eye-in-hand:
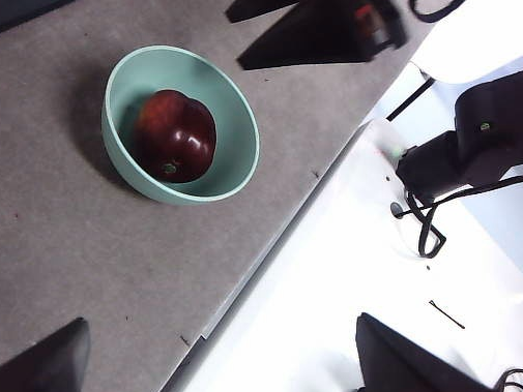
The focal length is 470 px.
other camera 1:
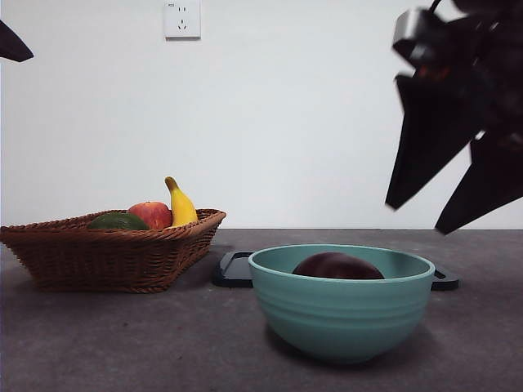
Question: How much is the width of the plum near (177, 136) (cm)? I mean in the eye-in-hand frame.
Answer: 5.8cm.

